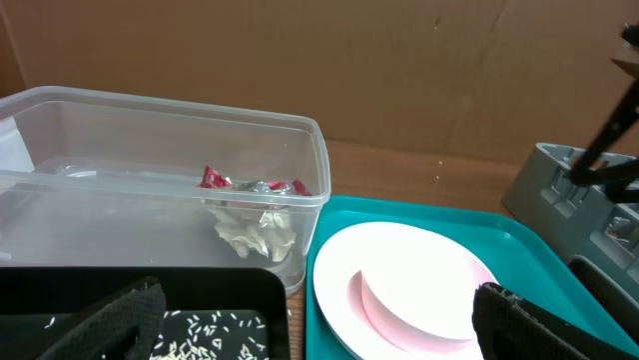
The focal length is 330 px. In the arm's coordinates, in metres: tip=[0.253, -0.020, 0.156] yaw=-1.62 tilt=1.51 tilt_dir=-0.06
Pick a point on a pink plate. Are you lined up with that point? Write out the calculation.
Pink plate: at (340, 260)
Spot straight below the gripper: below the picture
Gap right in the picture: about 0.045 m
Gap up in the picture: about 0.165 m
Picture right, in the arm's axes = (cos(yaw), sin(yaw)) = (cos(-1.62), sin(-1.62)) = (-0.049, -0.999)
Picture up, in the arm's axes = (-sin(yaw), cos(yaw)) = (0.999, -0.049)
Move = gap right * picture right + gap up * picture up = 0.045 * (-0.049, -0.999) + 0.165 * (0.999, -0.049) = (0.163, -0.053) m
Target = tip + move = (0.253, -0.020) + (0.163, -0.053) = (0.416, -0.073) m
Length of the move = sqrt(0.163^2 + (-0.053)^2) = 0.171 m
Lined up (within 0.02 m)? 0.171 >= 0.02, so no
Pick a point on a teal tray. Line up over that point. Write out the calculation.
Teal tray: at (524, 264)
Spot straight below the gripper: below the picture
Gap right in the picture: about 0.279 m
Gap up in the picture: about 0.222 m
Picture right, in the arm's axes = (cos(yaw), sin(yaw)) = (cos(-1.62), sin(-1.62)) = (-0.049, -0.999)
Picture up, in the arm's axes = (-sin(yaw), cos(yaw)) = (0.999, -0.049)
Move = gap right * picture right + gap up * picture up = 0.279 * (-0.049, -0.999) + 0.222 * (0.999, -0.049) = (0.208, -0.290) m
Target = tip + move = (0.253, -0.020) + (0.208, -0.290) = (0.461, -0.310) m
Length of the move = sqrt(0.208^2 + (-0.290)^2) = 0.357 m
Already lined up (within 0.02 m)? 0.357 >= 0.02, so no
